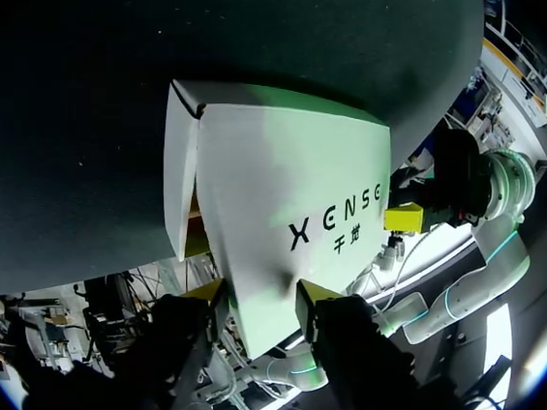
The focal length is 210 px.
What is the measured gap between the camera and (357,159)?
13.8 cm

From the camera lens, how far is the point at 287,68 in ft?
0.365

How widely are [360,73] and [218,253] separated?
184mm

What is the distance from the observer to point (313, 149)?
10.3 centimetres

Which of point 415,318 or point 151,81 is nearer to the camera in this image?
point 151,81

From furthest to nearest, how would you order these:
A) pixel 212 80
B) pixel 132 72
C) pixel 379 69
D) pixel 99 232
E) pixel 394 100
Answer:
pixel 394 100, pixel 379 69, pixel 99 232, pixel 212 80, pixel 132 72

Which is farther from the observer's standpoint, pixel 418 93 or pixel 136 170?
pixel 418 93

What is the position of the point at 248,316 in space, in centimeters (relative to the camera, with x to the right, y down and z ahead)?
(-1.4, 6.3, 10.3)

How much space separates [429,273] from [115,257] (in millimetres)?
5514

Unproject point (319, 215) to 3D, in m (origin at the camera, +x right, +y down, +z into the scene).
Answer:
(0.028, 0.006, 0.119)

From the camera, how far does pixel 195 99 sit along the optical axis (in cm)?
6.7

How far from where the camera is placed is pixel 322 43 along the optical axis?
103 mm

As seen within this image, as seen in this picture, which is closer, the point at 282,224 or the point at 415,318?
the point at 282,224

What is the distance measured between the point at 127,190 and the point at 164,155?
41 millimetres

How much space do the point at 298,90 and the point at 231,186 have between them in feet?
0.332

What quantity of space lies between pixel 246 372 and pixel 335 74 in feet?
3.752

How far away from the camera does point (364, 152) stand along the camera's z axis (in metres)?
0.144

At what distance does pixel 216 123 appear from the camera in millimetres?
68

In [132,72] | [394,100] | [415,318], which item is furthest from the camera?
[415,318]

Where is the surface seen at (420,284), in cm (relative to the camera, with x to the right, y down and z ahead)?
(359.6, 190.7, 373.6)

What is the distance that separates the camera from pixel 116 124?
8.0 centimetres

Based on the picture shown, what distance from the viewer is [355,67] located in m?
0.135
